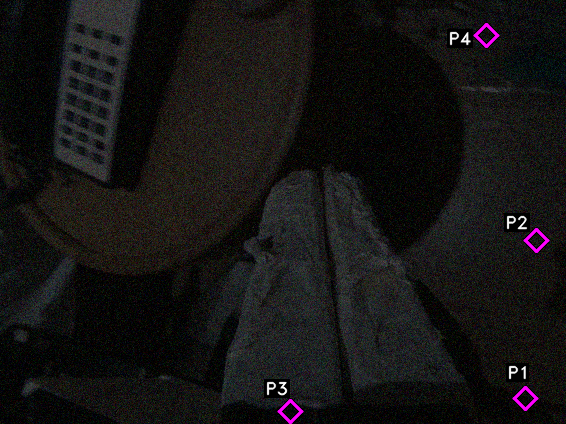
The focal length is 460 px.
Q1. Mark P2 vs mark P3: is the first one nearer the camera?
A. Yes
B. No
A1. B. No

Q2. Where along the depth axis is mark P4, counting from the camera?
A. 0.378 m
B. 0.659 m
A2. B. 0.659 m

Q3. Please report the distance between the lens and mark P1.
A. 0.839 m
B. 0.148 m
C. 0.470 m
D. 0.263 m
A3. A. 0.839 m

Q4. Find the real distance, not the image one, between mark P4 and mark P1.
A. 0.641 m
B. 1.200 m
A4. A. 0.641 m

